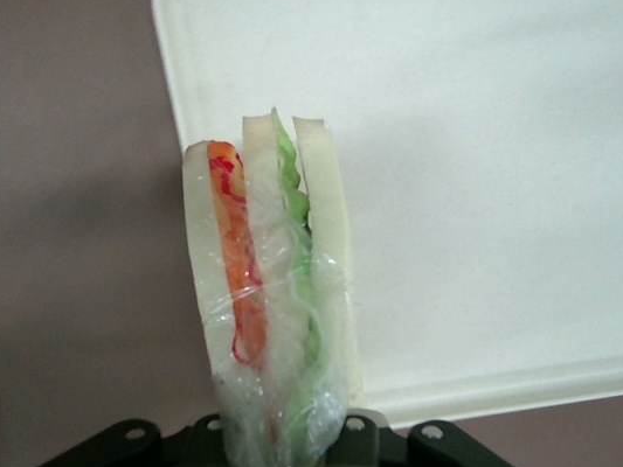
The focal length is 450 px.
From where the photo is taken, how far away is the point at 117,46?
221 mm

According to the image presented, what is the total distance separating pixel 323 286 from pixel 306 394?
0.025 metres

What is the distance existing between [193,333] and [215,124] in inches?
4.61

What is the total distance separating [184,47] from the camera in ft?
0.723

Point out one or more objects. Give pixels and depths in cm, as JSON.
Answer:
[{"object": "sandwich", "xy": [268, 295], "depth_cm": 11.0}]

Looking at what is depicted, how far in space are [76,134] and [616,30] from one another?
274mm

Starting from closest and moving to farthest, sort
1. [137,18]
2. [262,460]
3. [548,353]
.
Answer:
1. [262,460]
2. [137,18]
3. [548,353]

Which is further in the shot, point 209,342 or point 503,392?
point 503,392

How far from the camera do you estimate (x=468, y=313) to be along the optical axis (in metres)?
0.257

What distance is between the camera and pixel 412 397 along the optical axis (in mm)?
270

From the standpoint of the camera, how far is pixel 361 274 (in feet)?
0.819

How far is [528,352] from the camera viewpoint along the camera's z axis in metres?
0.264

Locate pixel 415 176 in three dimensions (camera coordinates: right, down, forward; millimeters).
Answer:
(55, -30, 237)

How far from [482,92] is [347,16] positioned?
0.252ft

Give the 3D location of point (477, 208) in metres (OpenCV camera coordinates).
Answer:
(0.090, -0.013, 0.241)

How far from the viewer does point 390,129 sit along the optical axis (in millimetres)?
230

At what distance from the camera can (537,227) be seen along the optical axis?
245 mm

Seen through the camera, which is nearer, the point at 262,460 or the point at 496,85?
the point at 262,460
